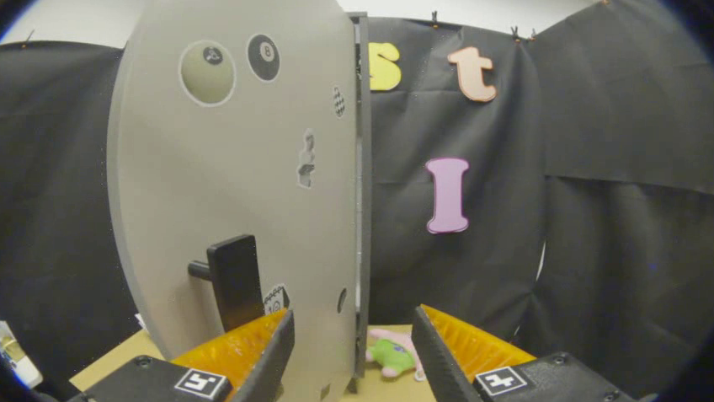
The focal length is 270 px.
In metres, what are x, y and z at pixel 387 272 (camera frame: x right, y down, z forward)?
(0.131, 0.343, 1.098)

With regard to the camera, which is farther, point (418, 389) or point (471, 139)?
point (471, 139)

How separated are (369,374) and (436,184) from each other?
2.695 ft

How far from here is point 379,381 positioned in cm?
59.2

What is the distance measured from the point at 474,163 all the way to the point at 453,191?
0.162m

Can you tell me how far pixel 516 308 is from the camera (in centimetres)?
106.2

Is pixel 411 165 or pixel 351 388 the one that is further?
pixel 411 165

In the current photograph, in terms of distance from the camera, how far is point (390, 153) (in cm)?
106.0

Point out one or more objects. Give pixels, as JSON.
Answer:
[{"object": "dark handle", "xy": [233, 282]}, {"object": "shoe cabinet door", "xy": [218, 177]}]

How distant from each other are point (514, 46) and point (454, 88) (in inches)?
20.08

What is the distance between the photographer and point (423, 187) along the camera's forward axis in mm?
1060

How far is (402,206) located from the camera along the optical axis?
3.516ft

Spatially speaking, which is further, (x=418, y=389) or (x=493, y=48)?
(x=493, y=48)

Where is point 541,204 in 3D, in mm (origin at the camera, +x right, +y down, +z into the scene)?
(841, 13, 1022)

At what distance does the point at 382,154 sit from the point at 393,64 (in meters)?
0.461

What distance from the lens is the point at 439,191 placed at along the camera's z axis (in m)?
1.051

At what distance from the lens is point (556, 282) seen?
91.1cm

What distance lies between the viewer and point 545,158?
1.009m
